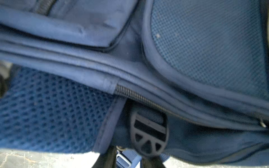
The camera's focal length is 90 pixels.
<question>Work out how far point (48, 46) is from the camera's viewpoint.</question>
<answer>About 0.055 m.</answer>
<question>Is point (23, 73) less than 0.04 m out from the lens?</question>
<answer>No.</answer>
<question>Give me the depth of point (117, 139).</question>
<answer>About 0.072 m.</answer>
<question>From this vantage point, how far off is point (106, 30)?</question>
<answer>About 0.060 m.</answer>
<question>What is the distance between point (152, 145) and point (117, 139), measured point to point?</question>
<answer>About 0.026 m.</answer>
